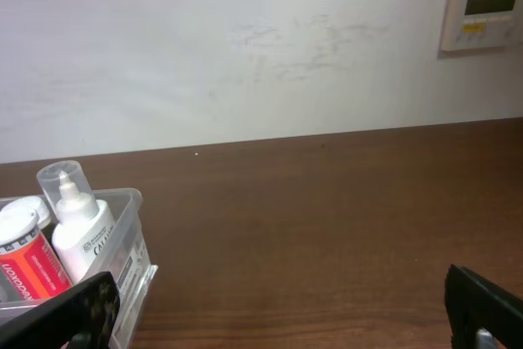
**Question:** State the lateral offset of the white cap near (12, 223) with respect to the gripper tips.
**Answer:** 16.3 cm left, roughly.

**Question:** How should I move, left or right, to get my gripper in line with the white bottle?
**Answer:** Easy: left.

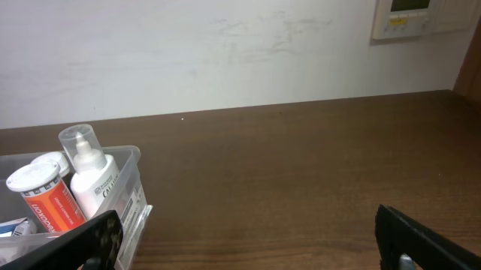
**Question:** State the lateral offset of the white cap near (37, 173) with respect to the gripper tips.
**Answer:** 16.3 cm left, roughly.

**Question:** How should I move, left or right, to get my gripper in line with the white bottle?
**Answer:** Easy: left.

